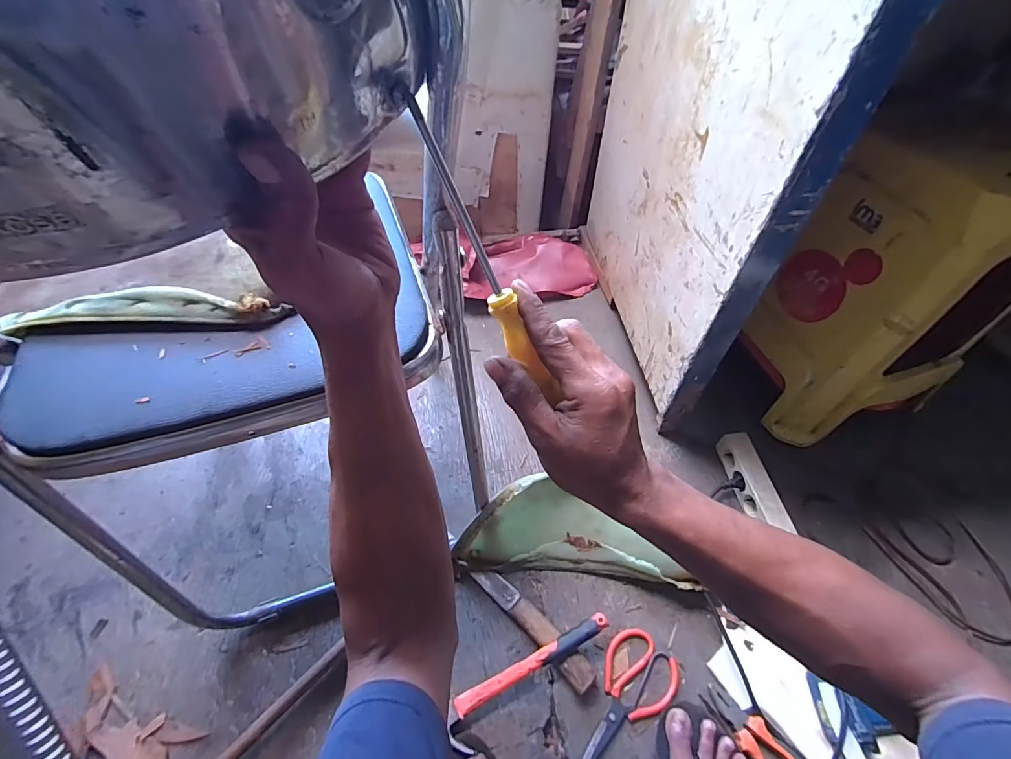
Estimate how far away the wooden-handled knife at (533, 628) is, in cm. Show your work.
Opposite edges: (485, 572), (591, 688)
Actual size across the view ≈ 23.1 cm
Size in pixels = √((591 − 485)² + (688 − 572)²) = 157 px
Focal length ≈ 440 px
Distance = focal length × actual size / size in pixels = 440 × 23.1 / 157 = 64.7 cm
